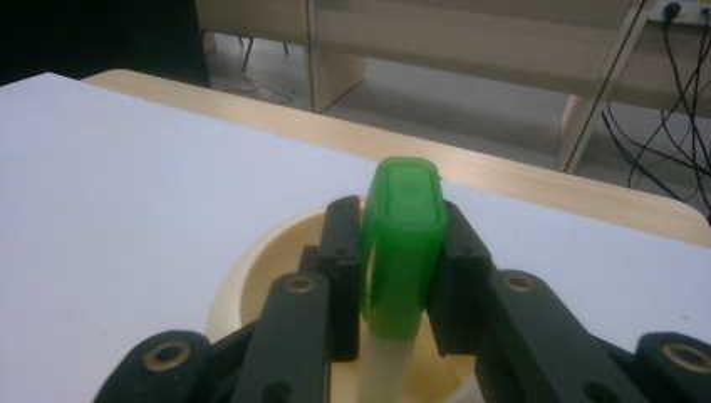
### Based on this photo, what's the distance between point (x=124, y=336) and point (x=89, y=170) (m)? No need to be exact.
approximately 0.20 m

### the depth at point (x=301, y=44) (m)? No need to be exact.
approximately 1.70 m

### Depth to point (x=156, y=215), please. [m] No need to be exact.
approximately 0.29 m

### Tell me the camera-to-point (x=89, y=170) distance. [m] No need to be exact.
approximately 0.34 m

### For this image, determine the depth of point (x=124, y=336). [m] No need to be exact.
approximately 0.21 m

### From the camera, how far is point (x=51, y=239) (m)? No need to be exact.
approximately 0.27 m

